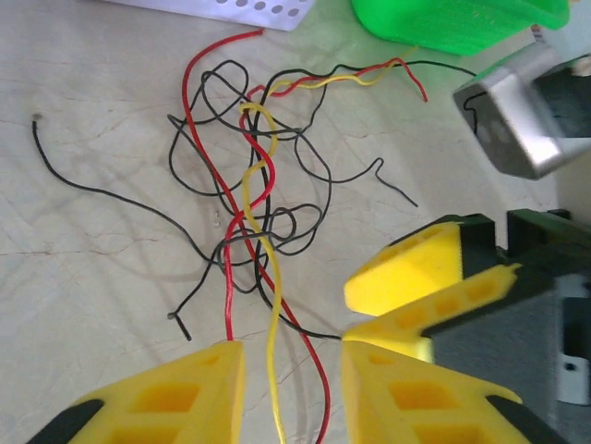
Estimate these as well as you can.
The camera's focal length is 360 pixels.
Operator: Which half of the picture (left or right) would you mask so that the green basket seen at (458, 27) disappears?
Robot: right
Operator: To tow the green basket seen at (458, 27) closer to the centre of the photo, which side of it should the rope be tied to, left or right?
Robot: left
